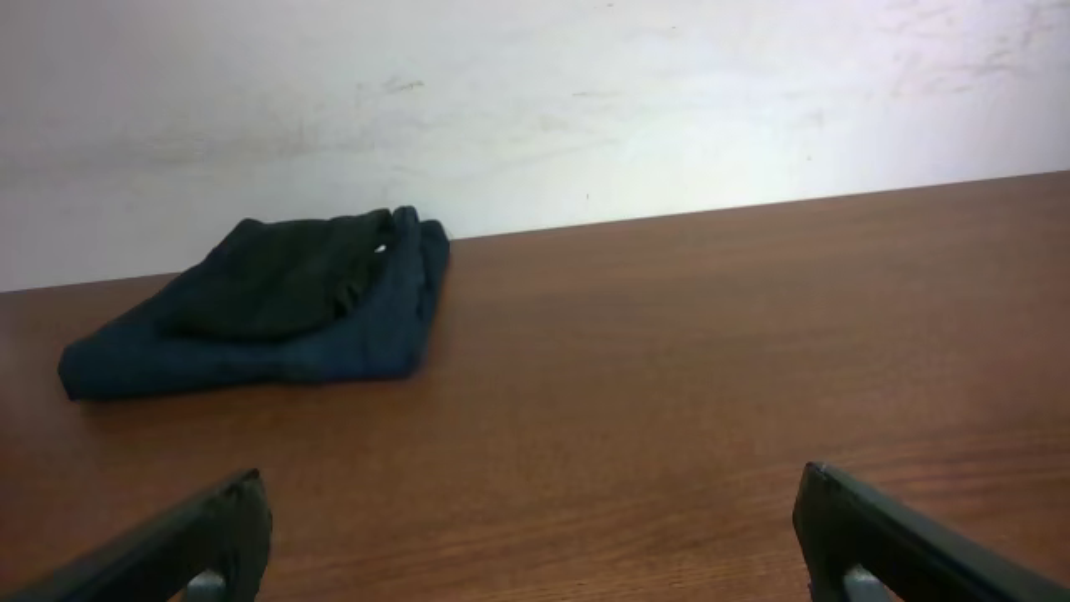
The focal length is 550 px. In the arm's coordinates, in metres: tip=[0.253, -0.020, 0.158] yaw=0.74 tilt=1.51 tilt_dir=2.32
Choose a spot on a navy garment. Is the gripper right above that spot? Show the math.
Navy garment: at (127, 362)
Spot straight below the gripper: below the picture
Error right in the picture ≈ -0.307 m
Error up in the picture ≈ 0.252 m
Picture right, in the arm's axes = (cos(yaw), sin(yaw)) = (cos(0.74), sin(0.74)) = (0.738, 0.674)
Picture up, in the arm's axes = (-sin(yaw), cos(yaw)) = (-0.674, 0.738)
Move = error right * picture right + error up * picture up = -0.307 * (0.738, 0.674) + 0.252 * (-0.674, 0.738) = (-0.396, -0.021) m
Target = tip + move = (0.253, -0.020) + (-0.396, -0.021) = (-0.143, -0.041) m
Distance to move = sqrt((-0.396)^2 + (-0.021)^2) = 0.397 m
Lined up (within 0.02 m)? 0.397 >= 0.02, so no
